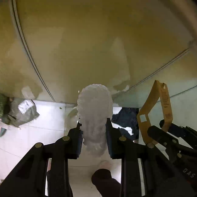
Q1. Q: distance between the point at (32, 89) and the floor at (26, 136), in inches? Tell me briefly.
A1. That's roughly 16.2 in.

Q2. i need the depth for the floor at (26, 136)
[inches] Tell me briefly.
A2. It's 19.9 in away.

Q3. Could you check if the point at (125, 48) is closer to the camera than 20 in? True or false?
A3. True.

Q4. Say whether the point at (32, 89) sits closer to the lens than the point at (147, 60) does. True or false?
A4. False.

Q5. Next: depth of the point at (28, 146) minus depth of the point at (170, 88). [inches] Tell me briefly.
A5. by 5.8 in

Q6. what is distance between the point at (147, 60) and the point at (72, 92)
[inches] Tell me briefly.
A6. Estimated: 13.4 in.

